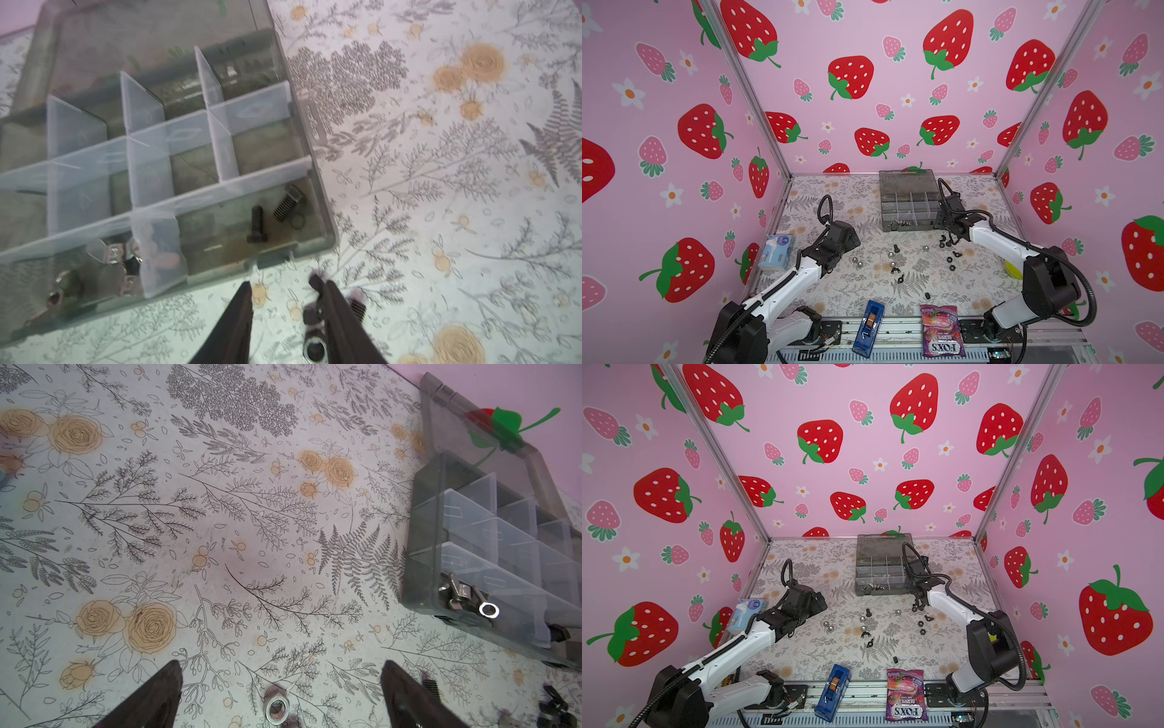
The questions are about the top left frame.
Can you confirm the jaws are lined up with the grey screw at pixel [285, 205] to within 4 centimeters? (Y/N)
Y.
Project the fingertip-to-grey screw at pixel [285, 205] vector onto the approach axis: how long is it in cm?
9.9 centimeters.
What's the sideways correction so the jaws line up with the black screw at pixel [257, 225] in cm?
2.6 centimeters left.
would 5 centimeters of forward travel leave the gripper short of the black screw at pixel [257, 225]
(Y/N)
Y.
